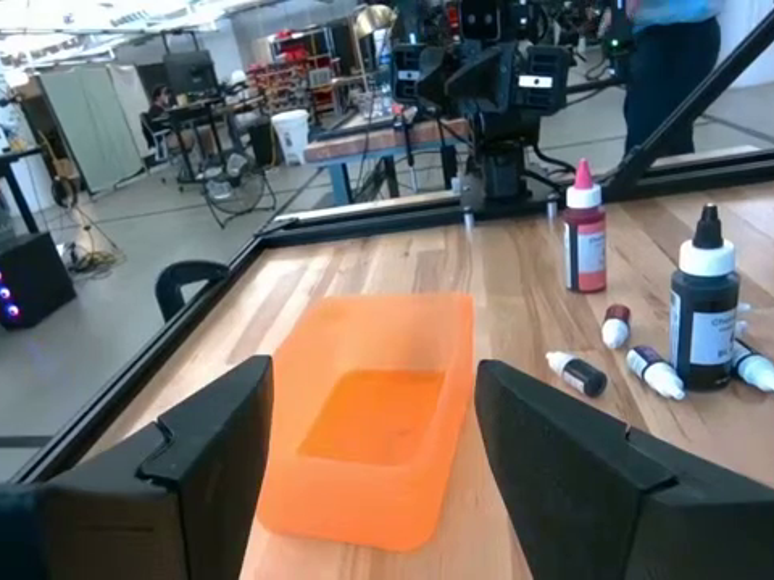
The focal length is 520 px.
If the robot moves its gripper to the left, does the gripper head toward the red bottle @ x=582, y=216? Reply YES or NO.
NO
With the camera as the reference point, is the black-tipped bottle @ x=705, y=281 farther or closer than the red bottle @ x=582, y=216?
closer
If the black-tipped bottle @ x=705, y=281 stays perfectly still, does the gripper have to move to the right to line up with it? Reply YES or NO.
YES
